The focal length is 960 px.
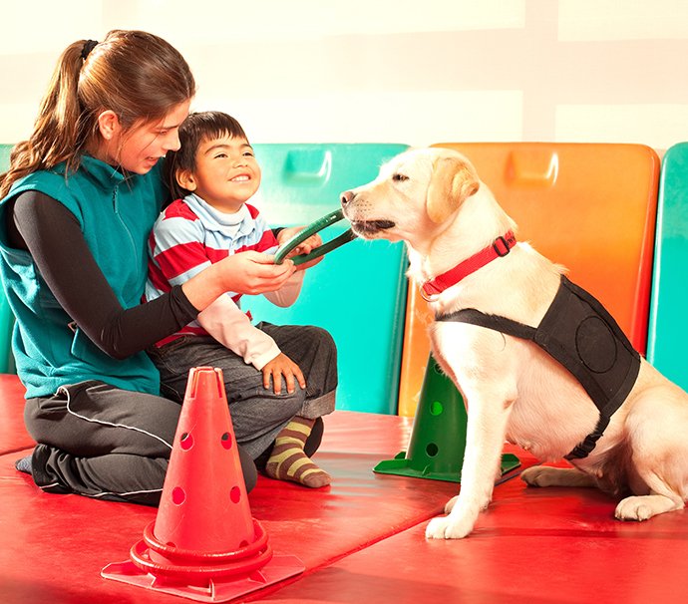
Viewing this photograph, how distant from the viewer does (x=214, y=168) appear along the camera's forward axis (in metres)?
2.33

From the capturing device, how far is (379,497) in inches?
85.7

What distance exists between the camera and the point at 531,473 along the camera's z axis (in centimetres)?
233

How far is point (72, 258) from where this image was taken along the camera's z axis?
2.06m

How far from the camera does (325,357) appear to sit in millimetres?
2441

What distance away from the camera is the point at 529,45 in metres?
3.24

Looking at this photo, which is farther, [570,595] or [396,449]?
[396,449]

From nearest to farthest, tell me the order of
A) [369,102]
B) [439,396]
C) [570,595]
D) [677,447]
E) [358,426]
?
[570,595] → [677,447] → [439,396] → [358,426] → [369,102]

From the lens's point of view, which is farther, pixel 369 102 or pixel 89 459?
pixel 369 102

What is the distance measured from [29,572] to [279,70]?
2.45 meters

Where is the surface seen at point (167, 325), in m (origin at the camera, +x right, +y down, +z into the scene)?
(-0.38, 0.05, 2.08)

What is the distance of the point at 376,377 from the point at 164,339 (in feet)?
3.24

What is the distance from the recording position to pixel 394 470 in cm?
241

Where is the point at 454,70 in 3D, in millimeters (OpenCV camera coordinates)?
(388, -815, 3369)

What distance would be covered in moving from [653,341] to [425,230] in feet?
3.58

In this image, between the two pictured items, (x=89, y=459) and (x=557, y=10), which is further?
(x=557, y=10)

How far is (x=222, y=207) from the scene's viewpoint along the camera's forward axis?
7.81 ft

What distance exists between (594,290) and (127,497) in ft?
5.14

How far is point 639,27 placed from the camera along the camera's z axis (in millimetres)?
3098

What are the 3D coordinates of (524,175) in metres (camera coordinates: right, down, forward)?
(0.58, -0.40, 3.05)

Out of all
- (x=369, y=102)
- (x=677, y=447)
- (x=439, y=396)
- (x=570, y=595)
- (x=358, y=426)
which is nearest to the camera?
(x=570, y=595)

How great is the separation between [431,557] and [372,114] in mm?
2102

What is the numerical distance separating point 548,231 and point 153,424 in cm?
148
